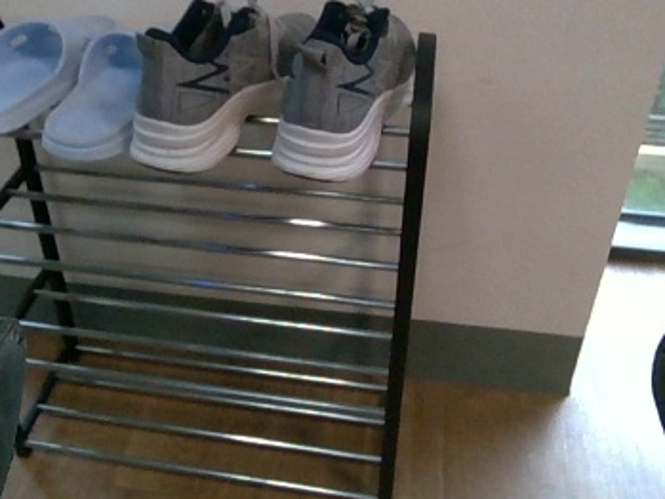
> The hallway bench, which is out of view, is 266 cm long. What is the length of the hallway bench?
The hallway bench is 266 cm long.
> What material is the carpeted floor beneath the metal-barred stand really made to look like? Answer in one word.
Wood
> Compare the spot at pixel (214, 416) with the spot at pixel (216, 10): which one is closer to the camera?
The spot at pixel (216, 10)
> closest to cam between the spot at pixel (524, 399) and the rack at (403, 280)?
The rack at (403, 280)
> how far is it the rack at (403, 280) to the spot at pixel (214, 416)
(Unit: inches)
18.6 in
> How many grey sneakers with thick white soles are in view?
There are two grey sneakers.
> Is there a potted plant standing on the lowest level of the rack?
No, that level is empty.
